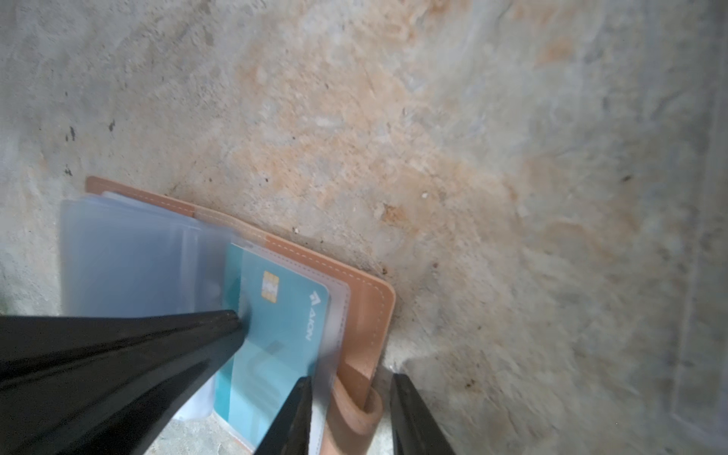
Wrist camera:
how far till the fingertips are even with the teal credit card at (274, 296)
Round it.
About 2 centimetres.
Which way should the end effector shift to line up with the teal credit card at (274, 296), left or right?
Left.
